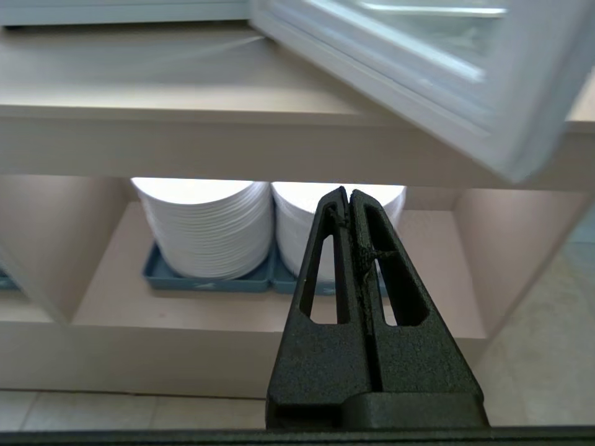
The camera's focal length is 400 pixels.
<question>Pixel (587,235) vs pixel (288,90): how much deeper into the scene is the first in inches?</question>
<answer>38.8 inches</answer>
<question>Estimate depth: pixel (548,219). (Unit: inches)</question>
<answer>22.5 inches</answer>
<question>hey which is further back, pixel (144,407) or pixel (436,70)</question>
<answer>pixel (144,407)</answer>
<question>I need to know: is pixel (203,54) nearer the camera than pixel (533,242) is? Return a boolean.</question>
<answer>true</answer>
